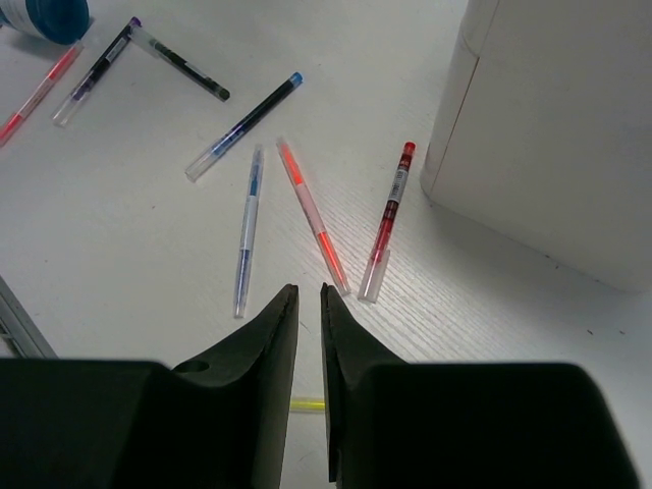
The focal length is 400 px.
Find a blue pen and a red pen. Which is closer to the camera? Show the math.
Blue pen: pixel (257, 162), depth: about 35.0 cm
Red pen: pixel (372, 280), depth: about 30.9 cm
Compare the depths: 30.9 < 35.0
Closer: red pen
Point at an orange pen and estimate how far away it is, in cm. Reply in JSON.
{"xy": [295, 175], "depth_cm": 34.3}
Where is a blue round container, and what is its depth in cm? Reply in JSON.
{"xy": [59, 20], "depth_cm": 40.0}
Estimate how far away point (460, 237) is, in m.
0.318
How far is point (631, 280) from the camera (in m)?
0.276
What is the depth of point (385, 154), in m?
0.349
